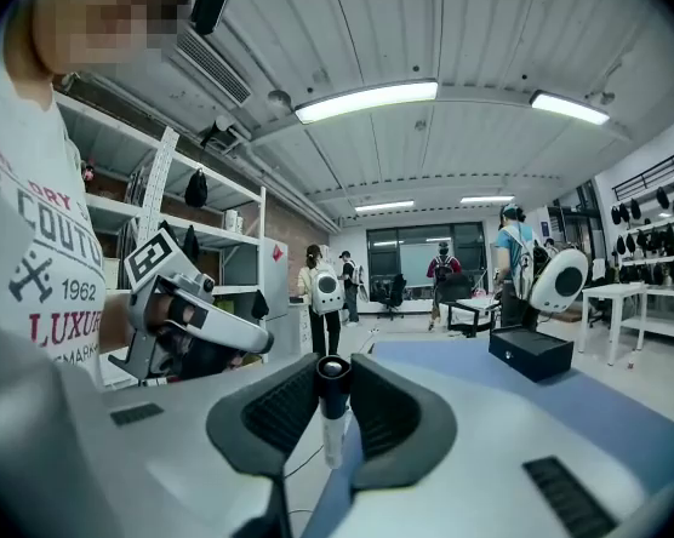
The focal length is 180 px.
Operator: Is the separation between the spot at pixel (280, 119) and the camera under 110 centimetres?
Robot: no
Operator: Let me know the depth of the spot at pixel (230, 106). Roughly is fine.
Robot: 112 centimetres
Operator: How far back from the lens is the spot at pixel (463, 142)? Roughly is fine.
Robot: 192 centimetres
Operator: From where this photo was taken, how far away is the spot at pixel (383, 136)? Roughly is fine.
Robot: 199 centimetres
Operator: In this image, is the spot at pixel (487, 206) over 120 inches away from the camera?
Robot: yes
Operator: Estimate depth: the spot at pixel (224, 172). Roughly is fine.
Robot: 186 centimetres
